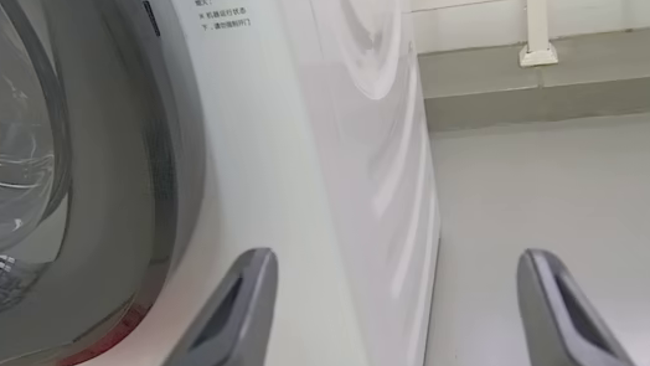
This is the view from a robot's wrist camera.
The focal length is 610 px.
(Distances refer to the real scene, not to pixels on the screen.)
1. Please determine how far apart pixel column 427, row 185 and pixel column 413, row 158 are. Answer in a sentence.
The vector from pixel column 427, row 185 to pixel column 413, row 158 has a length of 4.3in.
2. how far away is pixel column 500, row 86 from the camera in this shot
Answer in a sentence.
The range from the camera to pixel column 500, row 86 is 51.1in.
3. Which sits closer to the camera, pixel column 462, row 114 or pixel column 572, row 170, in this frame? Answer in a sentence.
Comparing how far pixel column 462, row 114 and pixel column 572, row 170 are from the camera, the nearer is pixel column 572, row 170.
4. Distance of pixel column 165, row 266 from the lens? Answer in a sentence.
Along the camera's viewing axis, pixel column 165, row 266 is 17.2in out.
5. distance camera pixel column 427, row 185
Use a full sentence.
The camera's distance to pixel column 427, row 185 comes out to 33.9in.
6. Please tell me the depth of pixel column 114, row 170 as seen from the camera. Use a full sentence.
The camera's distance to pixel column 114, row 170 comes out to 16.0in.
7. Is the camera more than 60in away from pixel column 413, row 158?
no
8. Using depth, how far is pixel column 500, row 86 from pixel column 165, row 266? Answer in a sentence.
Measured point to point, pixel column 500, row 86 and pixel column 165, row 266 are 40.3in apart.
